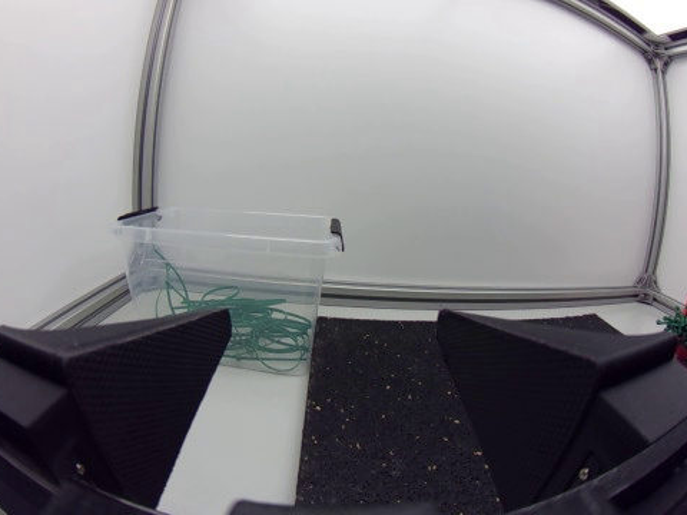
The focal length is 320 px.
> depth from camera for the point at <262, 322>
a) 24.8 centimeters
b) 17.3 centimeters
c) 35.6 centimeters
c)
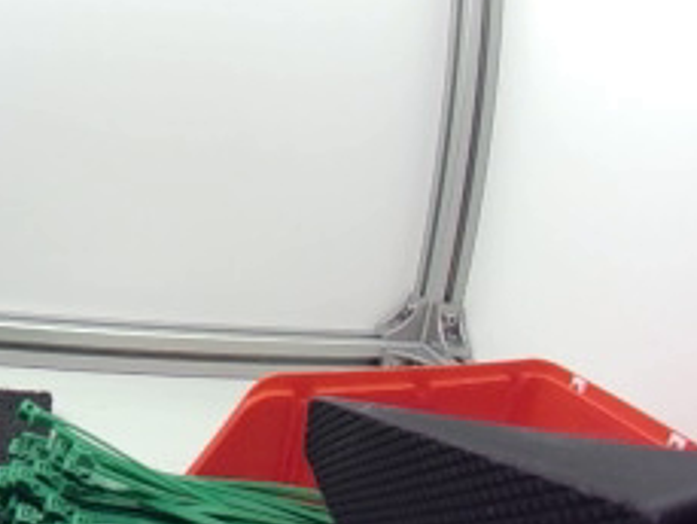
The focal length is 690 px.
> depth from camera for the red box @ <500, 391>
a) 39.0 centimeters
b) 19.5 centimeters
a)
